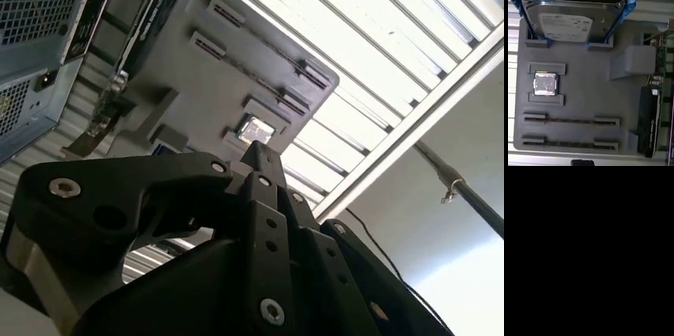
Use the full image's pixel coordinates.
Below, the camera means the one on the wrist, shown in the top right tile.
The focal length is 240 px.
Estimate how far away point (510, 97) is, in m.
0.377
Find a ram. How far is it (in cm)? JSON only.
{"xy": [571, 120], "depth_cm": 36.9}
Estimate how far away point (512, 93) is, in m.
0.377
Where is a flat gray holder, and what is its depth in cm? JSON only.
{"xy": [614, 97], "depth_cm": 37.1}
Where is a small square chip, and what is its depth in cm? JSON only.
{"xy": [545, 83], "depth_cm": 35.8}
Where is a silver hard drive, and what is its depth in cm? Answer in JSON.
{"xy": [568, 20], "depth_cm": 26.7}
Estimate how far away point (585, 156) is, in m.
0.374
